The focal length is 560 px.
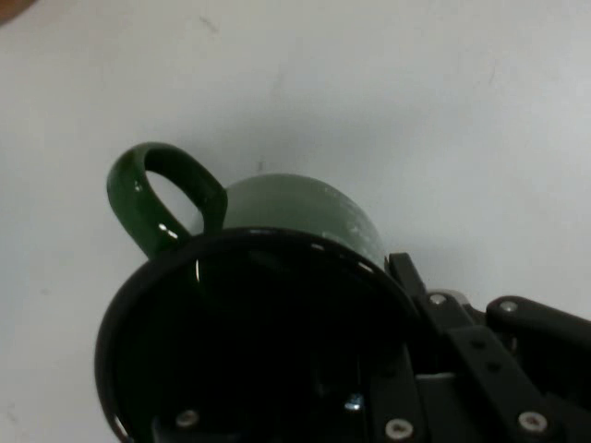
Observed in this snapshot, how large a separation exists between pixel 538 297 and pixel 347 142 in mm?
113

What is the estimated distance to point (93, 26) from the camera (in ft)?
0.906

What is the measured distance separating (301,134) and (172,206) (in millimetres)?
79

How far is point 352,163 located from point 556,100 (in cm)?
9.1

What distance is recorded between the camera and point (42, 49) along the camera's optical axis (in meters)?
0.284

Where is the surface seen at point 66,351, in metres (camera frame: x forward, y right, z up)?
(0.312, -0.127, -0.072)

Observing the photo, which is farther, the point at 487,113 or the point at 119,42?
the point at 119,42

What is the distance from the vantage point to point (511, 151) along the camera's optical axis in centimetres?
24.9

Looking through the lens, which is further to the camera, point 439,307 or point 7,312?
point 7,312

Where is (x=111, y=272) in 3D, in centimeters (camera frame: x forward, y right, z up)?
(29.8, -9.8, -2.8)

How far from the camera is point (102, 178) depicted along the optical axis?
0.289 m

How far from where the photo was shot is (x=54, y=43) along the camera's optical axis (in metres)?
0.282

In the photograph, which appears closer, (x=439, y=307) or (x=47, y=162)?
(x=439, y=307)

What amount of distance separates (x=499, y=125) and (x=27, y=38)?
9.19 inches

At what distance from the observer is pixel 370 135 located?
0.849ft

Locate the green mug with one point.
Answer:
(295,207)

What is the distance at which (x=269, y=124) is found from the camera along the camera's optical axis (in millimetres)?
267

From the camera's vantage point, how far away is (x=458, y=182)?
255mm
